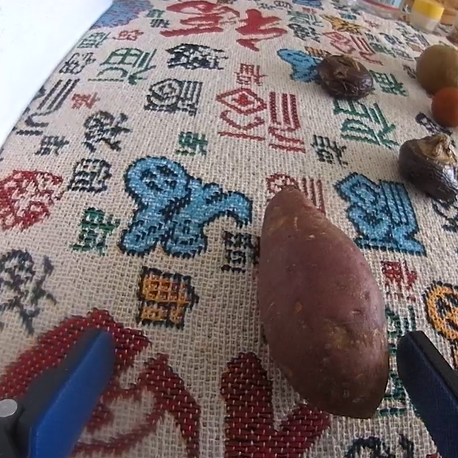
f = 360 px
If a hook dragged the reddish-brown sweet potato horizontally until it reached the nearer side edge of the picture, would it move right or left?
a. right
b. left
Answer:
a
In normalised coordinates running from -1 at the right edge to +1 at the left edge, is the reddish-brown sweet potato's horizontal coordinate positive or negative?
a. negative
b. positive
Answer:
a
